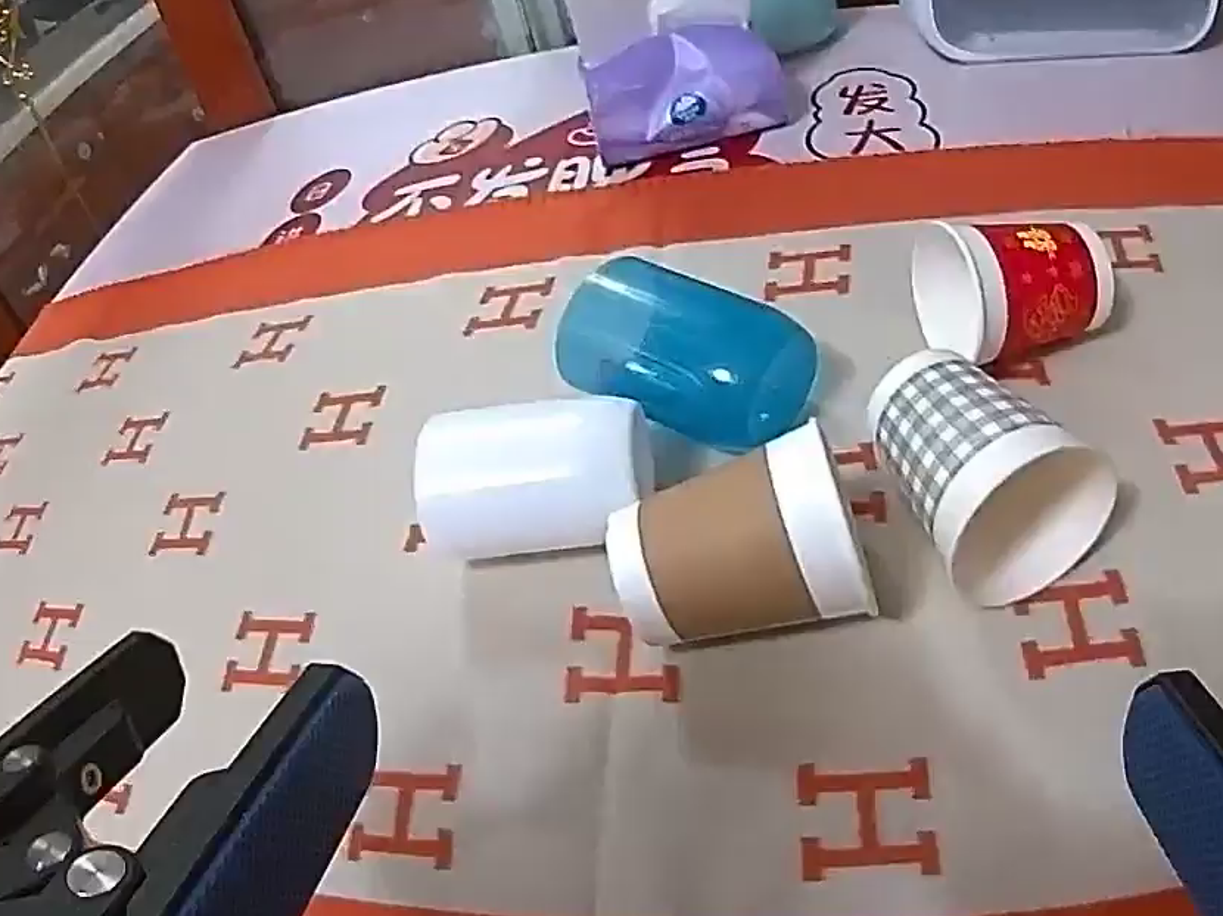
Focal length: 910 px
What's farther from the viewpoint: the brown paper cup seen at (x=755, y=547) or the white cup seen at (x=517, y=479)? white cup
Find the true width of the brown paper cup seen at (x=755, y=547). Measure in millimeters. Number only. 61
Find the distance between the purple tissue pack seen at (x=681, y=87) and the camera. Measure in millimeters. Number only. 598
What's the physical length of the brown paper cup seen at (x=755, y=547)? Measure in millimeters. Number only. 87
